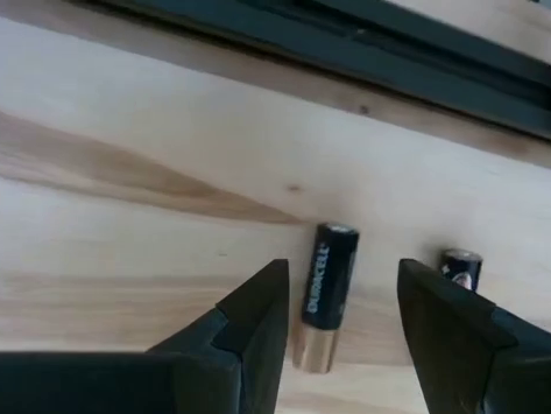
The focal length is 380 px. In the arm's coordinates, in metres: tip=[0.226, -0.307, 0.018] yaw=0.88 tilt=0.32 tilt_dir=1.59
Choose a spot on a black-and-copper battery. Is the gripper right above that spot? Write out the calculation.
Black-and-copper battery: at (325, 292)
Where the gripper would land: (329, 263)
Offset right in the picture ≈ -0.001 m
Offset up in the picture ≈ -0.010 m
Picture right, in the arm's axes = (cos(yaw), sin(yaw)) = (cos(0.88), sin(0.88)) = (0.637, 0.771)
Picture up, in the arm's axes = (-sin(yaw), cos(yaw)) = (-0.771, 0.637)
Move = offset right × picture right + offset up × picture up = -0.001 × (0.637, 0.771) + (-0.010) × (-0.771, 0.637) = (0.007, -0.007) m
New position = tip + move = (0.226, -0.307) + (0.007, -0.007) = (0.233, -0.314) m
Length of the move = √(0.007² + (-0.007)²) = 0.010 m
Lined up (within 0.02 m)? 0.010 < 0.02, so yes
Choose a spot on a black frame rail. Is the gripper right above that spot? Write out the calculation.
Black frame rail: at (431, 53)
Where the gripper would land: (329, 263)
Offset right in the picture ≈ 0.029 m
Offset up in the picture ≈ 0.064 m
Picture right, in the arm's axes = (cos(yaw), sin(yaw)) = (cos(0.88), sin(0.88)) = (0.637, 0.771)
Picture up, in the arm's axes = (-sin(yaw), cos(yaw)) = (-0.771, 0.637)
Move = offset right × picture right + offset up × picture up = 0.029 × (0.637, 0.771) + 0.064 × (-0.771, 0.637) = (-0.031, 0.063) m
New position = tip + move = (0.226, -0.307) + (-0.031, 0.063) = (0.195, -0.244) m
Length of the move = √((-0.031)² + 0.063²) = 0.070 m
Lined up (within 0.02 m)? 0.070 ≥ 0.02, so no
